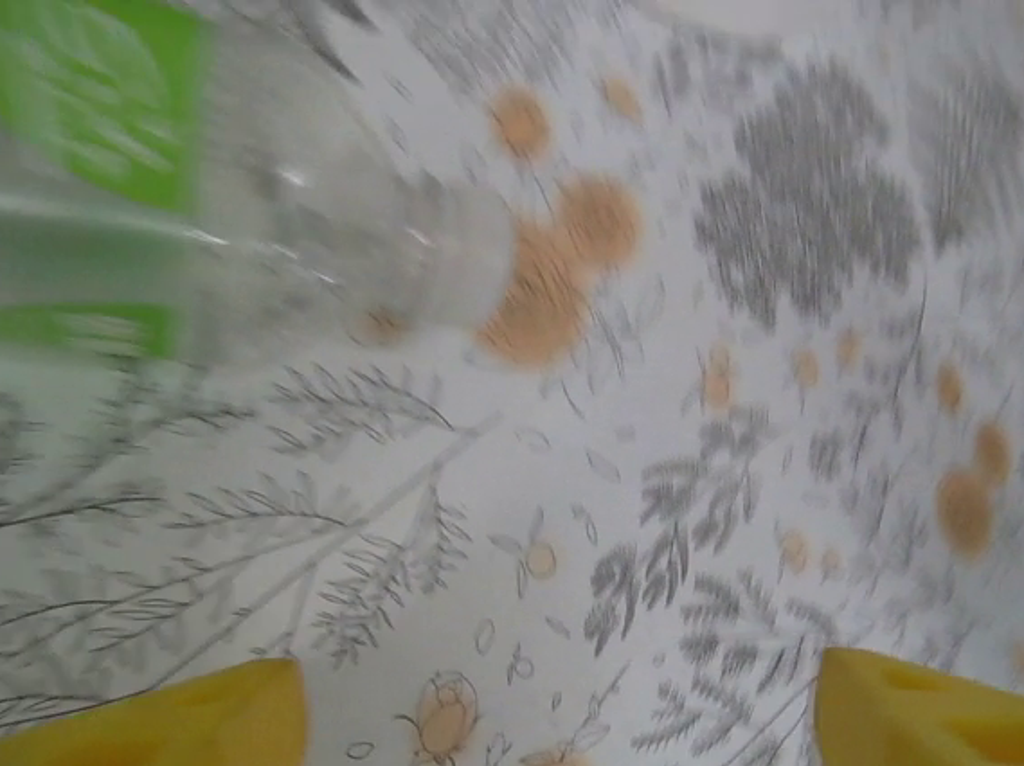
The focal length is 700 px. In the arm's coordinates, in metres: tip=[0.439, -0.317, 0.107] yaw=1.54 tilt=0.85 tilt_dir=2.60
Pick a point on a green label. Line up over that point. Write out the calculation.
Green label: pixel (92, 80)
Going straight down, the gripper lands at: (375, 660)
Gap right in the image ≈ -0.066 m
Gap up in the image ≈ 0.088 m
Image right, in the arm's axes = (cos(yaw), sin(yaw)) = (cos(1.54), sin(1.54)) = (0.031, 1.000)
Image up, in the arm's axes = (-sin(yaw), cos(yaw)) = (-1.000, 0.031)
Move = gap right × image right + gap up × image up = -0.066 × (0.031, 1.000) + 0.088 × (-1.000, 0.031) = (-0.090, -0.063) m
New position = tip + move = (0.439, -0.317) + (-0.090, -0.063) = (0.349, -0.380) m
Length of the move = √((-0.090)² + (-0.063)²) = 0.110 m
Lined up already (within 0.02 m)? 0.110 ≥ 0.02, so no
